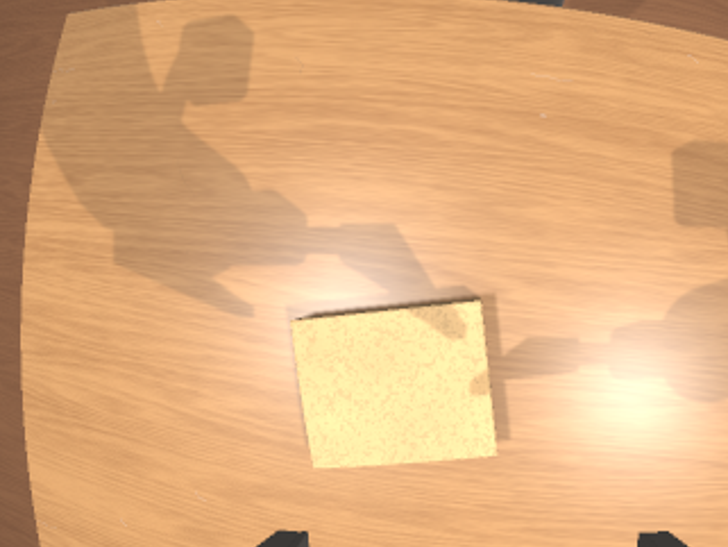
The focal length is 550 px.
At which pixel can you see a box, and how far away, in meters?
(395, 384), 0.307 meters

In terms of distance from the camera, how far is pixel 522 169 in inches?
12.52

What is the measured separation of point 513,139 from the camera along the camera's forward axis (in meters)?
0.32

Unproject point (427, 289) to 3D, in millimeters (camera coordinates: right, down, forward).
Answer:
(38, 10, 331)

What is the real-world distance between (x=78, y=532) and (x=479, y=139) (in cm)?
44.1

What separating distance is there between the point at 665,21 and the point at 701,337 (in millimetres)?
1152

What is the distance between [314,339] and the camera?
317mm

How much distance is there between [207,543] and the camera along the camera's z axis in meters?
0.37

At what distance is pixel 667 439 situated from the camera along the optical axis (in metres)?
0.30

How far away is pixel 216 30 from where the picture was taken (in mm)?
362

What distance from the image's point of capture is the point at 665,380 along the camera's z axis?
0.30m

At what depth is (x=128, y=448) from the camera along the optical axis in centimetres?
38.0

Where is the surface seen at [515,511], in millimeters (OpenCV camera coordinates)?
(93, 153, 320)
